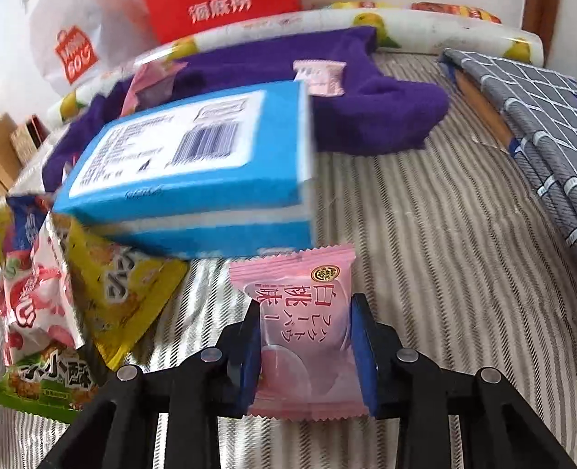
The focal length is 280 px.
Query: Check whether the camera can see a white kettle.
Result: No.
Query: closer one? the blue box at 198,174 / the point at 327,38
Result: The blue box at 198,174 is nearer the lens.
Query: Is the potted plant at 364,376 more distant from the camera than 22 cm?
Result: I'd need a view that shows the potted plant, and this one doesn't.
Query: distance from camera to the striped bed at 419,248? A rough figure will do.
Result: The depth is 14 cm.
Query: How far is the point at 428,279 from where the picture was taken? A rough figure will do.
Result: 13 cm from the camera.
